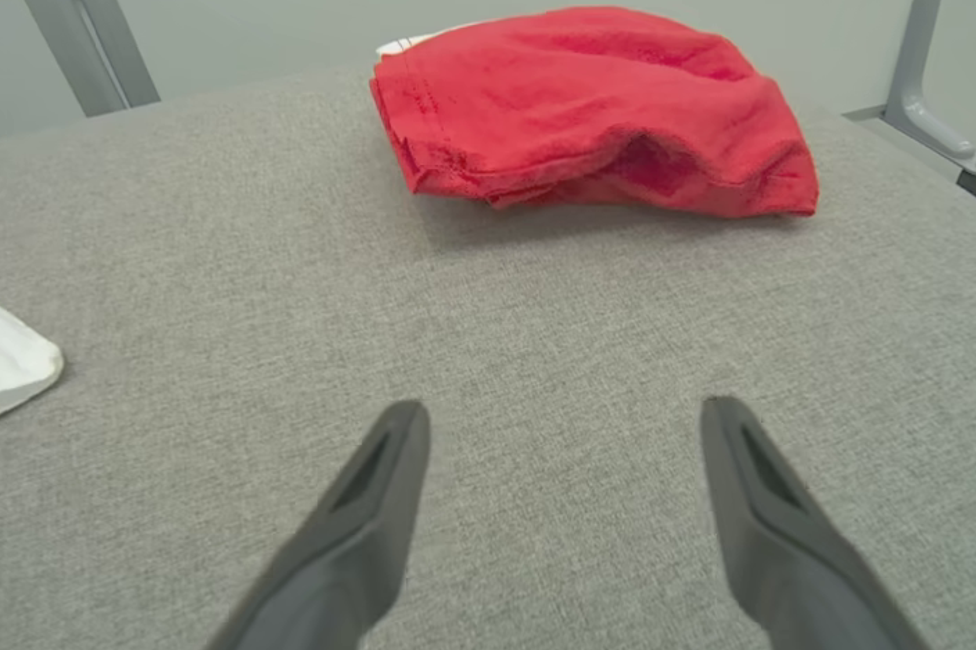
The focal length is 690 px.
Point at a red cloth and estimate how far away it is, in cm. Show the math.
Pixel: (598, 106)
Edge pixels: (375, 99), (794, 117)
Size in pixels = √((794 - 375)² + (117 - 99)²) = 419 px
Physical size ≈ 16.1 cm
Distance = focal length · physical size / size in pixels = 690 · 16.1 / 419 = 26.5 cm
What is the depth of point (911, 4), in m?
0.906
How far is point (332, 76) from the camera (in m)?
0.409
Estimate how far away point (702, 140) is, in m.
0.234
